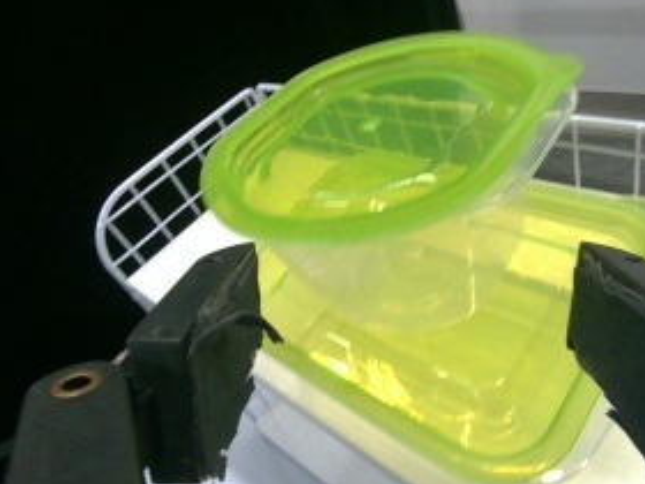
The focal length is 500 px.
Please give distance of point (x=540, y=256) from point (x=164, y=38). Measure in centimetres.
114.7 cm.
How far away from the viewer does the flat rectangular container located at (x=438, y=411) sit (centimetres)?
14.1 cm.
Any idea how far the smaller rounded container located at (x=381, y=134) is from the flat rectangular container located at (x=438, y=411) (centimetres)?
10.1 cm.
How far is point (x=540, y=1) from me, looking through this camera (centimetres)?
153.7 cm.
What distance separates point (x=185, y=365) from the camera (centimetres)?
7.1 cm.
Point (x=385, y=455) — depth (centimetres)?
18.4 cm.
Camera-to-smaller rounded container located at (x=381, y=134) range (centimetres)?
18.8 cm.
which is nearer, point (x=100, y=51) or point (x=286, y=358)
Point (x=286, y=358).
